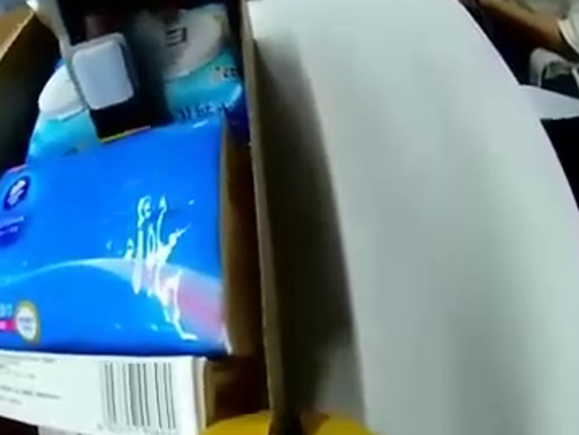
Measure the straight-line distance from the spot at pixel (x=502, y=296) to the spot at pixel (x=476, y=118). Give it in centimetres. Just the number.
=> 12.2
Camera distance of the spot at pixel (x=364, y=359)? Give it in centimetres. Just the number.
=> 14.8
Estimate the distance between the camera and the spot at pixel (x=220, y=222). Give it in centimetres. Just the number.
=> 11.7
What's the z-distance of the spot at pixel (x=248, y=424) from the camera? Give it in centimetres. Just the number.
=> 8.5
What's the length of the vector from the spot at pixel (x=248, y=424) to the spot at pixel (x=8, y=337)? Give it in centimetres. Just the number.
=> 10.9
ok so the spot at pixel (x=502, y=296) and the spot at pixel (x=8, y=337), which one is further away from the camera in this shot
=> spot at pixel (x=502, y=296)
Report the depth value at the spot at pixel (x=476, y=118). Give it in centimetres. Just the number.
=> 20.5
